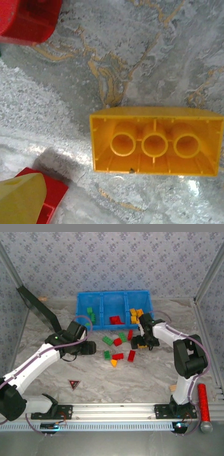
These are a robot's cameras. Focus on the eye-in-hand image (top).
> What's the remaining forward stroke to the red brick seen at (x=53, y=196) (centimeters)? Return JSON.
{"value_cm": 1.0}
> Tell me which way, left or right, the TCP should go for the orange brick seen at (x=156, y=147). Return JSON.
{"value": "right"}
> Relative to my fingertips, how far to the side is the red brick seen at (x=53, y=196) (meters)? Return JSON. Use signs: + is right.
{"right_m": -0.050}
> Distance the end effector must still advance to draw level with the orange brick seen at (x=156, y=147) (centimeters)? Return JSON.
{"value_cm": 1.0}
